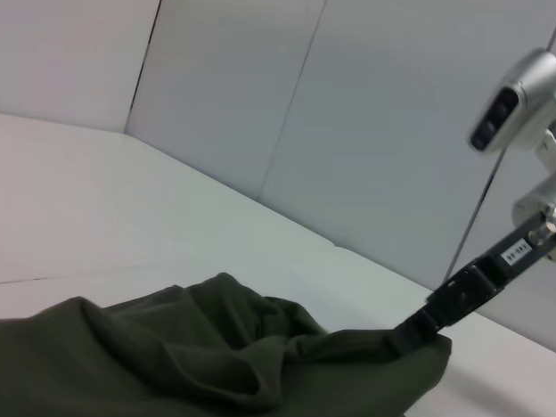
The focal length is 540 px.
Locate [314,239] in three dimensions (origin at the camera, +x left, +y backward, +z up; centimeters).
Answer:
(-6.4, -93.1, -5.3)

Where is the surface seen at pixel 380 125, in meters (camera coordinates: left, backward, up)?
(-0.172, -0.916, 0.140)

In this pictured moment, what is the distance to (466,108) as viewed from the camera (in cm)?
84.8

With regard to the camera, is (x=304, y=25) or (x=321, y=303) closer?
(x=321, y=303)

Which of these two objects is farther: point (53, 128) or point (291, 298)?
point (53, 128)

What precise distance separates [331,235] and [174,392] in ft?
2.094

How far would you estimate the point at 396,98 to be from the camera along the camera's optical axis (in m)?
0.901

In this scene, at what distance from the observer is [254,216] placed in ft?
3.045

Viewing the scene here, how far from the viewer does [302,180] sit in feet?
3.261

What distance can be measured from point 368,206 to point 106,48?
60.1cm

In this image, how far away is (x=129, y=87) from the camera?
115.7 centimetres

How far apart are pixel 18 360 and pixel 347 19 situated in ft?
2.565

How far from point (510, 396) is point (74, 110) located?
0.907 metres

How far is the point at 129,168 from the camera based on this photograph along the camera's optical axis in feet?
3.053

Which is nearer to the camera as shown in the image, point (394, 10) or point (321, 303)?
point (321, 303)

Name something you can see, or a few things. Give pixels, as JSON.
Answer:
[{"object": "shirt", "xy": [214, 353]}]

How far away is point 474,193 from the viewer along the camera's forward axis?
0.848 meters

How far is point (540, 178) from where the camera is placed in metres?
0.801
